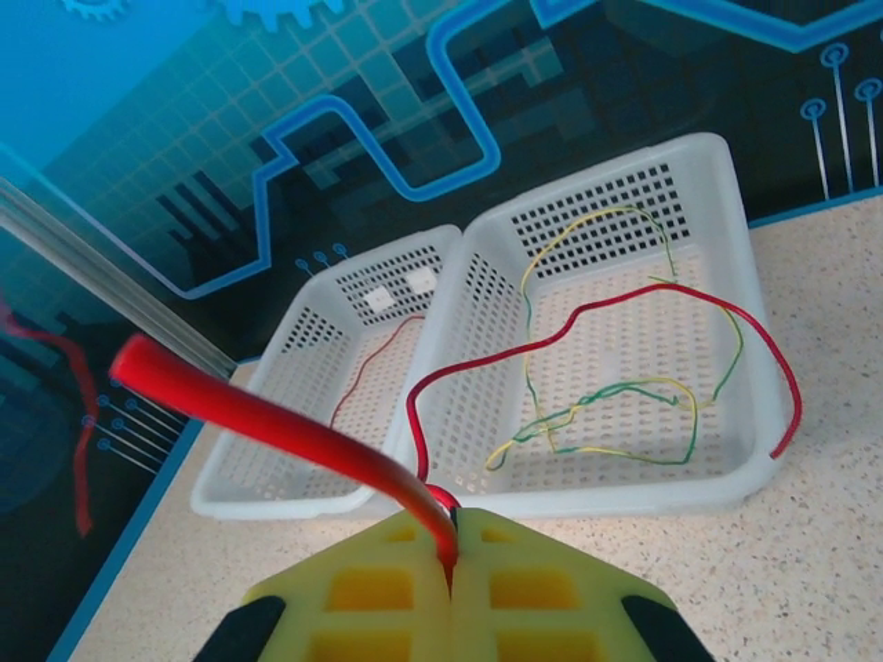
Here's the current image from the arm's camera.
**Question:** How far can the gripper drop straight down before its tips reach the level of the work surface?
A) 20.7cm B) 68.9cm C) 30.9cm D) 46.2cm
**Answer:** C)

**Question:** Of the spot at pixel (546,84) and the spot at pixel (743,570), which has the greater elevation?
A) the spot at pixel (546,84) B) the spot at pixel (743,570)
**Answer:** A)

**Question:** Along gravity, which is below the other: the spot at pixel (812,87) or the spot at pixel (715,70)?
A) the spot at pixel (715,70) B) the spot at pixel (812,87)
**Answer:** B)

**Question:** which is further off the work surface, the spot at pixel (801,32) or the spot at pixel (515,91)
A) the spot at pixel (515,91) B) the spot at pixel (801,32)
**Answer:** A)

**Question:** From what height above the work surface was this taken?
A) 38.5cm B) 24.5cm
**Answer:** A)

